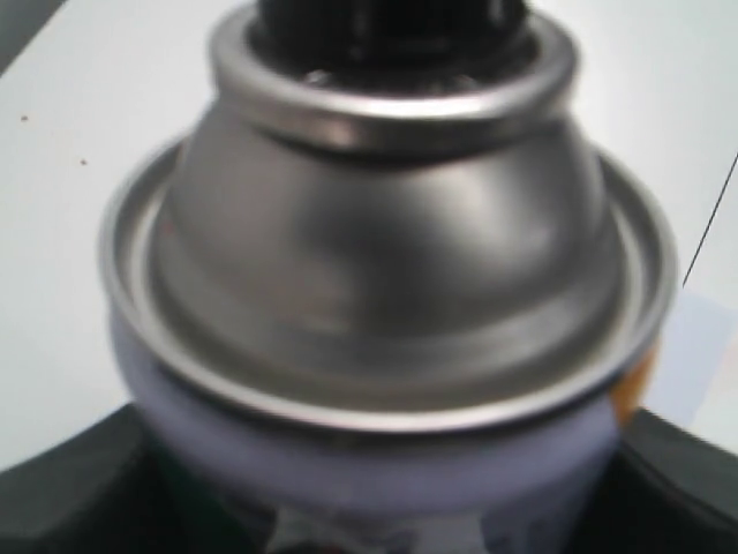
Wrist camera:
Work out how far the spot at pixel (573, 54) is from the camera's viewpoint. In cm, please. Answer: 33.1
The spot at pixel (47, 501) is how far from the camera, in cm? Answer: 6.5
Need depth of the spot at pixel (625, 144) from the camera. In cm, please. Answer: 31.3
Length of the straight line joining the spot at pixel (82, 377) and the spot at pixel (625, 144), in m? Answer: 0.310
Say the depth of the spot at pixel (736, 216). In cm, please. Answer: 29.2
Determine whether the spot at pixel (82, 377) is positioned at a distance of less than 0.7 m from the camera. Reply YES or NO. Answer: YES
